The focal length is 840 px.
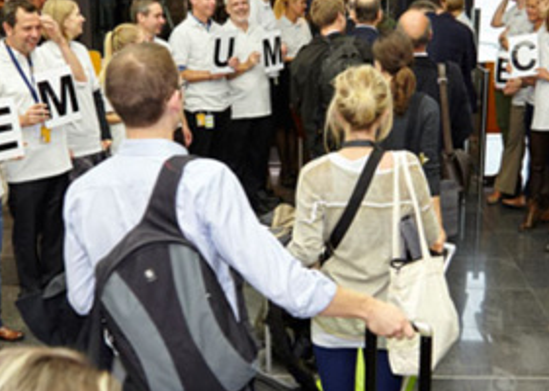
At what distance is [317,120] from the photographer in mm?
6038

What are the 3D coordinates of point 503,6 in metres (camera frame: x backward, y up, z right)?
(-8.65, 1.95, 2.37)

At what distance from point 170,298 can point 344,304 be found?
19.6 inches

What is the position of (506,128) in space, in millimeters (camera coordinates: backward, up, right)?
(-7883, 637, 2203)

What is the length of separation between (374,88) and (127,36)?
3153mm

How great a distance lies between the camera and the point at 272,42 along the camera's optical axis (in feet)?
23.8

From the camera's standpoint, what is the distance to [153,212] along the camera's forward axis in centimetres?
212

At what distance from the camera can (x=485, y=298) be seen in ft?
18.8

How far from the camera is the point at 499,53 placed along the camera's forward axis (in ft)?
24.2

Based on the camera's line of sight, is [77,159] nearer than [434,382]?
No

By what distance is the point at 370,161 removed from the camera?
114 inches

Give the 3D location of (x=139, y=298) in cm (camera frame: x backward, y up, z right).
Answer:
(-208, -25, -33)

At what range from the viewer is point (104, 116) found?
5.88 m

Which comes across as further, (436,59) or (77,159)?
(436,59)

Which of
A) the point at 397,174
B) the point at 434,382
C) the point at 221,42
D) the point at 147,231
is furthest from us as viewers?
the point at 221,42

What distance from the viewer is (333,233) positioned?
2.99 m

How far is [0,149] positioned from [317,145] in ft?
7.27

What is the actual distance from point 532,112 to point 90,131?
3.81 meters

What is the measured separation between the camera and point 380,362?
312 cm

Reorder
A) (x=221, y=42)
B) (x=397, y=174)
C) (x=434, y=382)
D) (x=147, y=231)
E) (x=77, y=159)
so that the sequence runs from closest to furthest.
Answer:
(x=147, y=231) → (x=397, y=174) → (x=434, y=382) → (x=77, y=159) → (x=221, y=42)

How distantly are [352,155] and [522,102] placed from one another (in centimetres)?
490

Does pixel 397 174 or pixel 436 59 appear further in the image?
pixel 436 59

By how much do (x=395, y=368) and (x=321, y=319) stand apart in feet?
1.04
